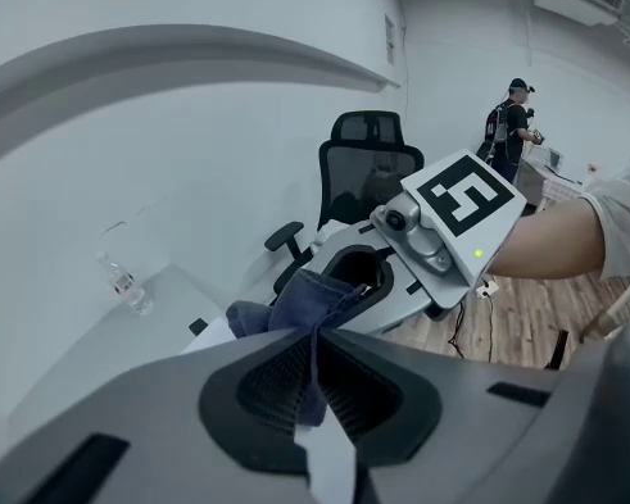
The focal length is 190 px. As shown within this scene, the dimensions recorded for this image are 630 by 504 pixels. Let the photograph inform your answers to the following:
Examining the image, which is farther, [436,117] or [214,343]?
[436,117]

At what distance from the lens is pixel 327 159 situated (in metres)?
0.97

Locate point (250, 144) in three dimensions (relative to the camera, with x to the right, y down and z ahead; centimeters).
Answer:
(-29.1, -48.6, 77.6)

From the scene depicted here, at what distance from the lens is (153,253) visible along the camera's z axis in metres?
0.57

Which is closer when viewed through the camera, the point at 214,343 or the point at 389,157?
the point at 214,343

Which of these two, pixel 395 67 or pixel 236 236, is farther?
pixel 395 67

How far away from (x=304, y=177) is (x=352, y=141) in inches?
16.26

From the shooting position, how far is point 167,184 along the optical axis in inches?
21.37

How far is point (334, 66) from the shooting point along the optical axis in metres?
1.05

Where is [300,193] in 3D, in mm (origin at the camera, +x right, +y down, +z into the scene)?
(-90, -377, 1196)

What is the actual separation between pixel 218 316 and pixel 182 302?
0.15m

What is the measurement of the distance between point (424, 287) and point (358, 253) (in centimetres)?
5.9

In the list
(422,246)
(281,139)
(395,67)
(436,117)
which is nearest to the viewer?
(422,246)

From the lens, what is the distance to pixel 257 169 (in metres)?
0.86

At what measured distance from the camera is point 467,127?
81.59 inches

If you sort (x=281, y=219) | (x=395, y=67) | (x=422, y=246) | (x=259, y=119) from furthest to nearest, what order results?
(x=395, y=67)
(x=281, y=219)
(x=259, y=119)
(x=422, y=246)

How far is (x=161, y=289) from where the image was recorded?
0.54 metres

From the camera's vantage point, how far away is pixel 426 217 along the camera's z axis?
12.5cm

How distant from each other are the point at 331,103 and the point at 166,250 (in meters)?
1.40

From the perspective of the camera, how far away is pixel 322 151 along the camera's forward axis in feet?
3.17

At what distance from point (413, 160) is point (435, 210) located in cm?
81.1

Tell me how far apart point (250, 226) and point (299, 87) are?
840mm

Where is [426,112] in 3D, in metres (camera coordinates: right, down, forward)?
(1.676, -2.059, 2.235)
